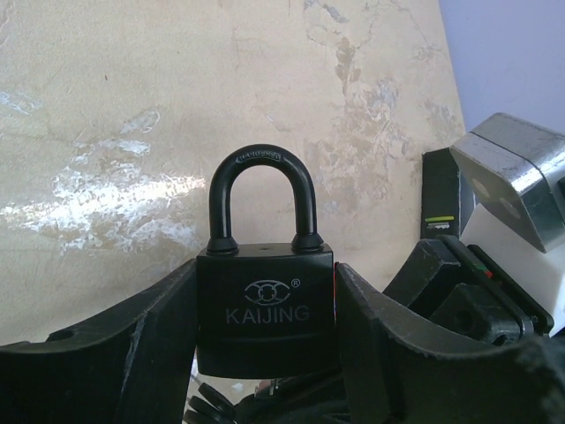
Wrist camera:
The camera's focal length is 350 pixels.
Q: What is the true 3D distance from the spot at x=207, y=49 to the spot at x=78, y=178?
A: Approximately 153 mm
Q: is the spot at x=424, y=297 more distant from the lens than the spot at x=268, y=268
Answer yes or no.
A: Yes
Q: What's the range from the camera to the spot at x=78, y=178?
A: Approximately 222 mm
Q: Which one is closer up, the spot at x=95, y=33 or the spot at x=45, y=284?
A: The spot at x=45, y=284
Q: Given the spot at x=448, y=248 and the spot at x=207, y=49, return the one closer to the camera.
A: The spot at x=448, y=248
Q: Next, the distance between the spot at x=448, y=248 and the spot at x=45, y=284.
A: Approximately 227 mm
